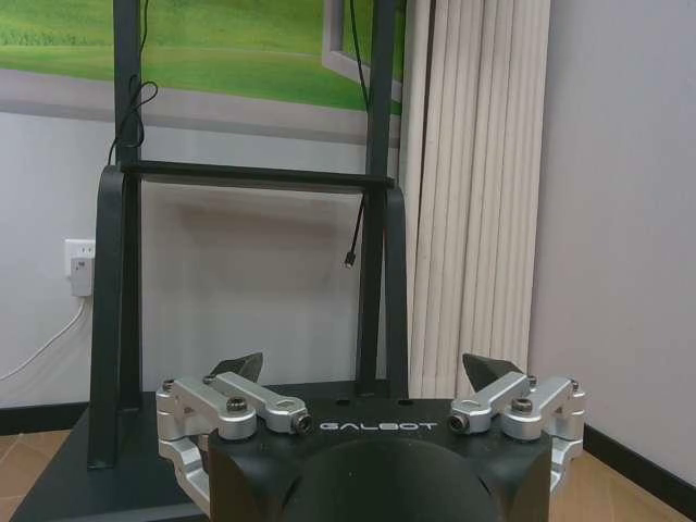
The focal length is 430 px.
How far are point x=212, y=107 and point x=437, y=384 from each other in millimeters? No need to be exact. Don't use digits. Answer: Eight hundred fifty-six millimetres
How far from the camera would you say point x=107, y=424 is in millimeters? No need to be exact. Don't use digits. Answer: Six hundred ninety-five millimetres
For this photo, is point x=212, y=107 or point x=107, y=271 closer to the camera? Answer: Point x=107, y=271
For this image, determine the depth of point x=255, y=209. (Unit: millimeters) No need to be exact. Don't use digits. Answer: One thousand thirty millimetres
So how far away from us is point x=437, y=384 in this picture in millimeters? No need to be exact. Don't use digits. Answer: One thousand sixty-four millimetres
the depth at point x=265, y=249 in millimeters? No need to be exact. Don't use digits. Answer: One thousand fifty-one millimetres
